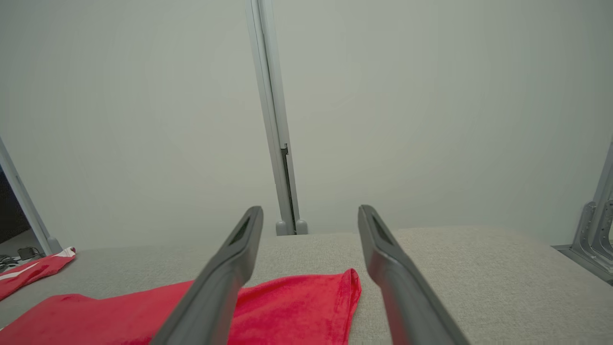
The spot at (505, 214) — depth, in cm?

Roughly 71.8 cm.

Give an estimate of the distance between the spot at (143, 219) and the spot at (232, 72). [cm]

Roughly 60.2 cm.

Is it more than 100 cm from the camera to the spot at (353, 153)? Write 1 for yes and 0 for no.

0

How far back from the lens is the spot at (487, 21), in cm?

Roughly 55.5 cm.

